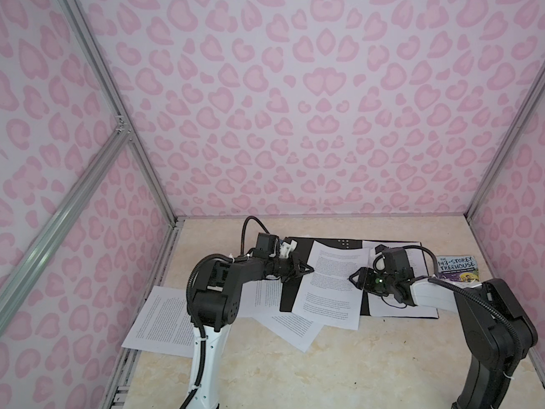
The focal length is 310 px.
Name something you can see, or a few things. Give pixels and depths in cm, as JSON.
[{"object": "diagonal aluminium frame bar", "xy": [121, 134], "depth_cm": 90.9}]
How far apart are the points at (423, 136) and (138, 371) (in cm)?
111.3
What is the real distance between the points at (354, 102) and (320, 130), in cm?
13.2
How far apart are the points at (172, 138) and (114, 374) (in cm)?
73.4
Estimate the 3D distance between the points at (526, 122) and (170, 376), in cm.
126.7
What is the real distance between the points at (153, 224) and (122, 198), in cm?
19.2
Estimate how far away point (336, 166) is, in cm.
109.8
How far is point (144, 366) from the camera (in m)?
0.871
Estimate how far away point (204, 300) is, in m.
0.632
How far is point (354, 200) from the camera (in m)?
1.218
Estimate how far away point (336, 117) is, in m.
0.972
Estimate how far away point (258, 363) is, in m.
0.874
